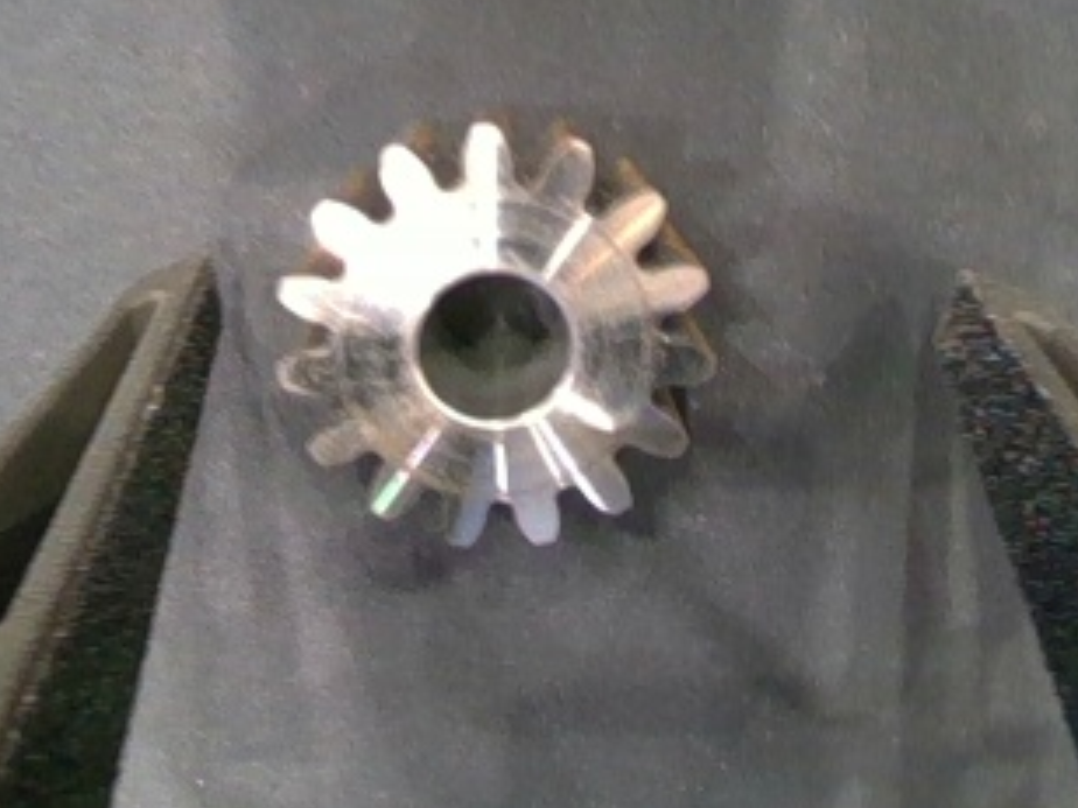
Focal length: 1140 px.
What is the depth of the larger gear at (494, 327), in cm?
11.8
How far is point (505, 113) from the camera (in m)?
0.131
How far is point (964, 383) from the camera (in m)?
0.122
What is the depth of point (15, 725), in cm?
7.0
